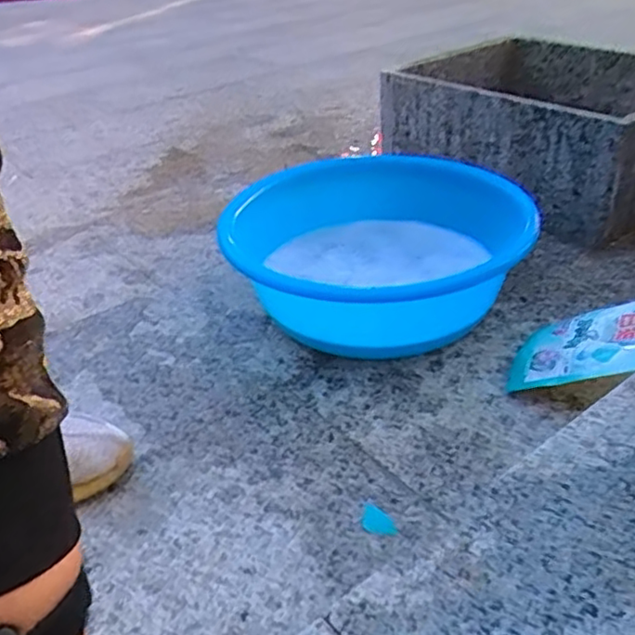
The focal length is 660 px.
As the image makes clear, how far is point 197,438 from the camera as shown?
2.253 feet

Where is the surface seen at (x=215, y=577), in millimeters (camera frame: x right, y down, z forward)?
(-84, 216, 548)

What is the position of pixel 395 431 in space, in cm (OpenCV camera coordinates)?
(8.0, 11.5, 67.1)

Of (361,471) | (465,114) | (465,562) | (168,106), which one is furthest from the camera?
(168,106)

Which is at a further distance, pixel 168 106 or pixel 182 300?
pixel 168 106

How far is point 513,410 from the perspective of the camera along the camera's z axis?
68.5 centimetres

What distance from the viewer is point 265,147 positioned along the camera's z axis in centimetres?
139.2

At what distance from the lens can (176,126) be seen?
1.56 m

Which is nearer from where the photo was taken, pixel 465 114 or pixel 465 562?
pixel 465 562

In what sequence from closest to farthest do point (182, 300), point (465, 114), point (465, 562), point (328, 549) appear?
point (465, 562) → point (328, 549) → point (182, 300) → point (465, 114)

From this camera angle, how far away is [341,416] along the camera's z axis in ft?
2.29

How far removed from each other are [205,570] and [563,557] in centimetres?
28.7

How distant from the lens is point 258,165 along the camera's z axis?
1301mm

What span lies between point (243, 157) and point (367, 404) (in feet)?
2.61

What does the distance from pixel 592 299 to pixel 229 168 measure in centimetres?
76.1

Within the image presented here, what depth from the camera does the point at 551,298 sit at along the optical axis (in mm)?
858

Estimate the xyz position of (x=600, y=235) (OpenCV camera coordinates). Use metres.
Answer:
(0.400, -0.116, 0.935)

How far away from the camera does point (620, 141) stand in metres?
0.87

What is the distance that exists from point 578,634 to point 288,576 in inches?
9.14

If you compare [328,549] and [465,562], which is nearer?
[465,562]

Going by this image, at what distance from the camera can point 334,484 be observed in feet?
2.03

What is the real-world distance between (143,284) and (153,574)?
0.49 m

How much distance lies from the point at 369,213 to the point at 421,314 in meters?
0.35
